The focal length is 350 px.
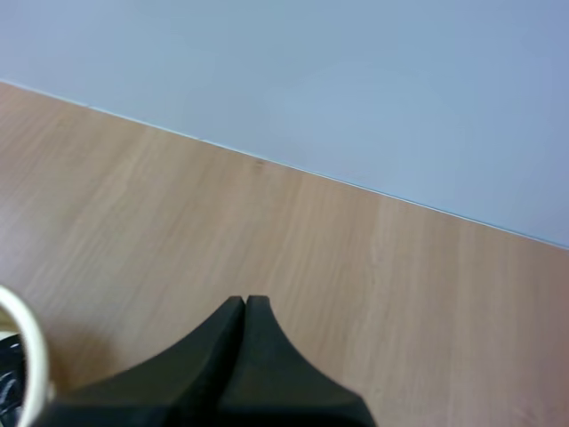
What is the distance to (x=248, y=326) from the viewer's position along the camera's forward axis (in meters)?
0.095

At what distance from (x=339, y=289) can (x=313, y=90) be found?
16.7cm

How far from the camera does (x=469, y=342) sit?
0.283 meters

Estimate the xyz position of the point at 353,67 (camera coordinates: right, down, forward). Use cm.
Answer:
(4.7, -10.6, 24.3)

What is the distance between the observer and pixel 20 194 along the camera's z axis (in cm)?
33.0

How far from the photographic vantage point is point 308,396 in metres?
0.055

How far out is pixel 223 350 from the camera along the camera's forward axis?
0.261 feet

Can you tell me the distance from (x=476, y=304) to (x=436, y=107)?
0.175 metres

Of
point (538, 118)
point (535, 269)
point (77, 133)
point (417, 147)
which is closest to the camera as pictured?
point (538, 118)

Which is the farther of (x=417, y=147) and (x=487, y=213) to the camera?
(x=487, y=213)

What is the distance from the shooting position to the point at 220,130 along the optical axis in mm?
348

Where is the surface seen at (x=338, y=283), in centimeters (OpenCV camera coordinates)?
(4.5, 5.8, 30.3)

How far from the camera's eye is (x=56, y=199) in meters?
0.329

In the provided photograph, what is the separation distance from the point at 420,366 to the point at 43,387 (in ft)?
0.836

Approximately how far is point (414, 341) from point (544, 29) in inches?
9.00

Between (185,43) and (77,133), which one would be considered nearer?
(185,43)

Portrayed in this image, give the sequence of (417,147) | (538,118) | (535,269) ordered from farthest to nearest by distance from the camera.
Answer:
1. (535,269)
2. (417,147)
3. (538,118)

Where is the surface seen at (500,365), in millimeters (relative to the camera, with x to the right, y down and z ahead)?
(173, 120, 275)

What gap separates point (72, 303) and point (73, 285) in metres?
0.016

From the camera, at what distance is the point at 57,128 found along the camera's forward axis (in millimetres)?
374

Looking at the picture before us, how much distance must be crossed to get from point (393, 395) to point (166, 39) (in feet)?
1.076

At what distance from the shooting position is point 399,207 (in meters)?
0.349
